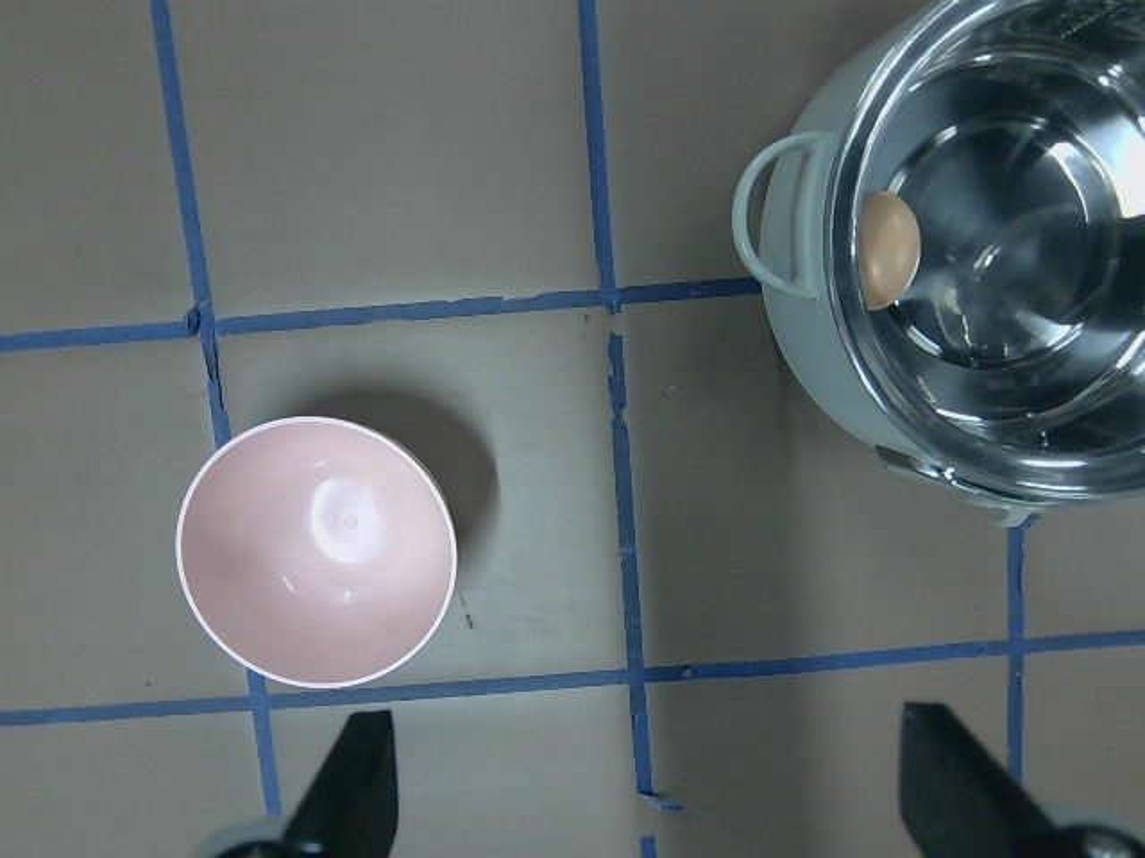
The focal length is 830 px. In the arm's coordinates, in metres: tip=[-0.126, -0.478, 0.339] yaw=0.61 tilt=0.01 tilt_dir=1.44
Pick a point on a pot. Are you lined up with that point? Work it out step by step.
Pot: at (992, 385)
Going straight down, the gripper lands at: (598, 467)
Error right in the picture ≈ 0.216 m
Error up in the picture ≈ 0.048 m
Picture right, in the arm's axes = (cos(yaw), sin(yaw)) = (cos(0.61), sin(0.61)) = (0.820, 0.573)
Picture up, in the arm's axes = (-sin(yaw), cos(yaw)) = (-0.573, 0.820)
Move = error right × picture right + error up × picture up = 0.216 × (0.820, 0.573) + 0.048 × (-0.573, 0.820) = (0.150, 0.163) m
Goal = tip + move = (-0.126, -0.478) + (0.150, 0.163) = (0.024, -0.315) m
Distance to move = √(0.150² + 0.163²) = 0.222 m
Lined up (within 0.02 m)? 0.222 ≥ 0.02, so no
